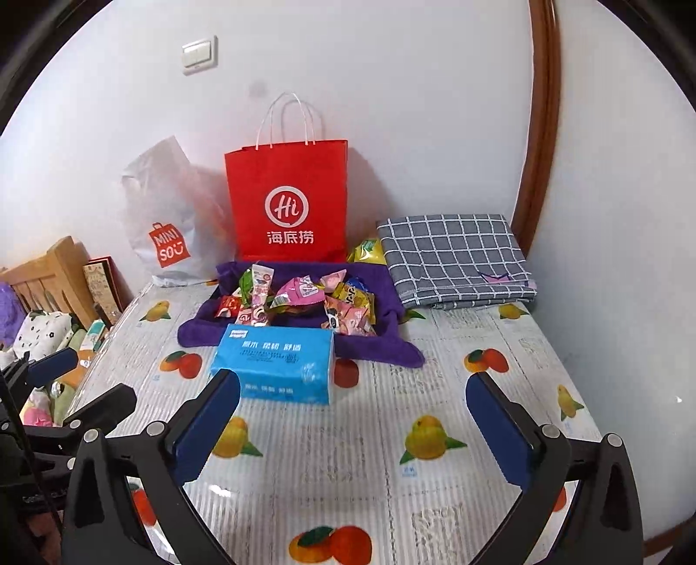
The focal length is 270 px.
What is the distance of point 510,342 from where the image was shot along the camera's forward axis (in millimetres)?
415

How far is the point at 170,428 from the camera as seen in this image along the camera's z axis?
0.061 metres

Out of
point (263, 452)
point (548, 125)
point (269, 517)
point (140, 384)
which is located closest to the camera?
point (269, 517)

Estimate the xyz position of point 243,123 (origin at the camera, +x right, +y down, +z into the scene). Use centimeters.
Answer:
(-23.7, -37.1, 45.4)

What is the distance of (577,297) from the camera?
44.7cm

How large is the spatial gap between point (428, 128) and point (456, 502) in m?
0.657

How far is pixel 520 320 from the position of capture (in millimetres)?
461

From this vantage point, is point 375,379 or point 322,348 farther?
point 375,379

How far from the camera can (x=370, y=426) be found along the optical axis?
0.302 meters

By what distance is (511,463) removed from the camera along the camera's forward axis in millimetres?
62

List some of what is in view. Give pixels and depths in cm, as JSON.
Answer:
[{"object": "blue tissue pack", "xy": [274, 361], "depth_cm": 30.8}, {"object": "red paper bag", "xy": [287, 200], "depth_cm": 46.4}, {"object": "yellow packet", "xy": [370, 252], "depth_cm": 55.7}, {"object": "purple cloth tray", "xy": [196, 333], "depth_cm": 38.1}, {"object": "folded grey checked cloth", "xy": [453, 261], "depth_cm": 54.2}, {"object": "white Miniso bag", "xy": [168, 226], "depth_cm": 43.0}]

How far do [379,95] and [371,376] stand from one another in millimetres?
536

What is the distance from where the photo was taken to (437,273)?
516 mm

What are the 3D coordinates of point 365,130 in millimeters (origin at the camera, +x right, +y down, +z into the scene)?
(26, -351, 491)

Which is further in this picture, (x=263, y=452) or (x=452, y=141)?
(x=452, y=141)

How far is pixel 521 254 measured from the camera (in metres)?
0.565

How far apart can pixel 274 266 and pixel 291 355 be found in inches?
10.85

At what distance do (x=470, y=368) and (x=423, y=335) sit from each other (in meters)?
0.098
